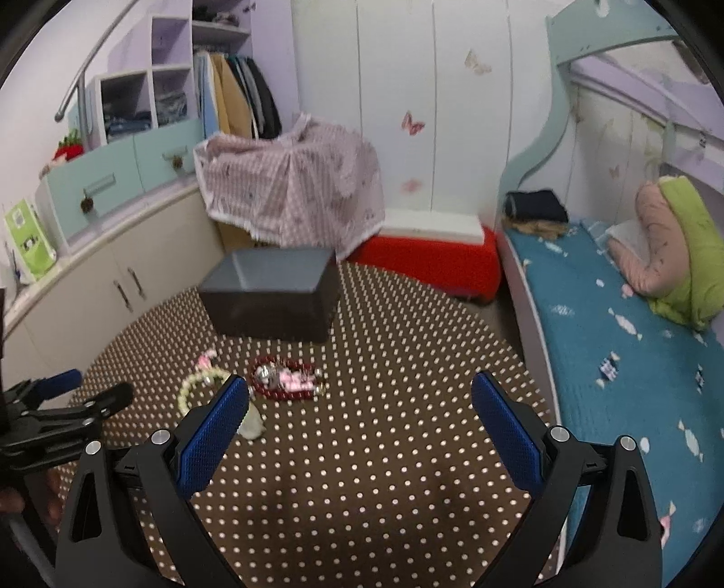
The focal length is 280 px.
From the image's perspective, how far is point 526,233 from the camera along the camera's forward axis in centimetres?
114.7

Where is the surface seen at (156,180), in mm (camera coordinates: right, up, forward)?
(-790, 479, 816)

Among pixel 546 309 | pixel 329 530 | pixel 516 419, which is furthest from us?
pixel 546 309

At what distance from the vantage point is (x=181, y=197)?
34.29 inches

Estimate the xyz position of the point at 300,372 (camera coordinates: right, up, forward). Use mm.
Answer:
(-55, -69, 263)

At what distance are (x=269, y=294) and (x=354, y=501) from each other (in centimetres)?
19.8

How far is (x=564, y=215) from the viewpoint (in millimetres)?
1028

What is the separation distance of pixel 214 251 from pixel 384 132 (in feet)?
3.521

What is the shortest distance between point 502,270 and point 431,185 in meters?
0.610

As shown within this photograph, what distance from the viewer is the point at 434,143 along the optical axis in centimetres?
129.3

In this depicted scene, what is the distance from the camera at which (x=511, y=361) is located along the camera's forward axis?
0.828ft

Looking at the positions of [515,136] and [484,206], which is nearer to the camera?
[515,136]

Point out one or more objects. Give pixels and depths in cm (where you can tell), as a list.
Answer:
- blue cover (625,353)
- red bracelet (285,380)
- pink-green pillow (674,253)
- red seat (435,263): 133.2 cm
- green bracelet (199,385)
- cloth-draped box (294,186): 83.8 cm

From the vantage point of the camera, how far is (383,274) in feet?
1.304

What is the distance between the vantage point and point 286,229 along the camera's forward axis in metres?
0.868

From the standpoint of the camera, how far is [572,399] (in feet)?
1.572

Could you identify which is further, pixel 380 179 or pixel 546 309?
pixel 380 179

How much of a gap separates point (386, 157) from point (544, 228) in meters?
0.923
